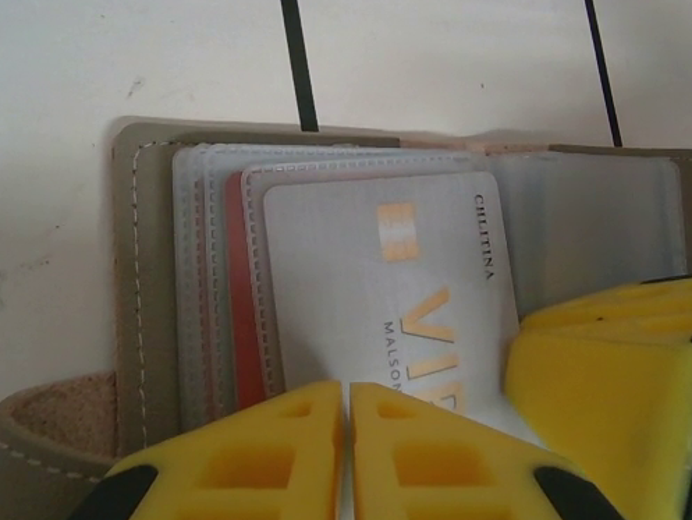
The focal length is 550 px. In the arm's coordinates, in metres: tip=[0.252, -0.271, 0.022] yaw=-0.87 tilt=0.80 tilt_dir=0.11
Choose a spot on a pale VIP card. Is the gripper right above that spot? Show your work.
Pale VIP card: pixel (393, 283)
Going straight down, the gripper lands at: (308, 395)
Gap right in the image ≈ 0.013 m
Gap up in the image ≈ 0.022 m
Image right, in the arm's axes = (cos(yaw), sin(yaw)) = (cos(-0.87), sin(-0.87)) = (0.645, -0.764)
Image up, in the arm's axes = (-sin(yaw), cos(yaw)) = (0.764, 0.645)
Move = gap right × image right + gap up × image up = 0.013 × (0.645, -0.764) + 0.022 × (0.764, 0.645) = (0.025, 0.004) m
Target = tip + move = (0.252, -0.271) + (0.025, 0.004) = (0.277, -0.267) m
Length of the move = √(0.025² + 0.004²) = 0.025 m
Lined up (within 0.02 m)? 0.025 ≥ 0.02, so no
